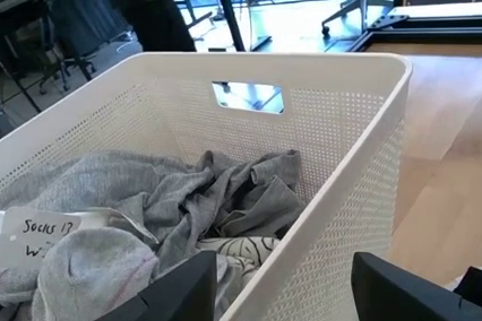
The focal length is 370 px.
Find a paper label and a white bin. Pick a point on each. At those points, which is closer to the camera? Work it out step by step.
Paper label: pixel (34, 230), depth ≈ 21.3 cm
White bin: pixel (147, 110), depth ≈ 39.9 cm
Comparison: 21.3 < 39.9
Answer: paper label
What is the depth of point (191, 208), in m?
0.30
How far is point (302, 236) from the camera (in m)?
0.15
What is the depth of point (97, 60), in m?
4.13
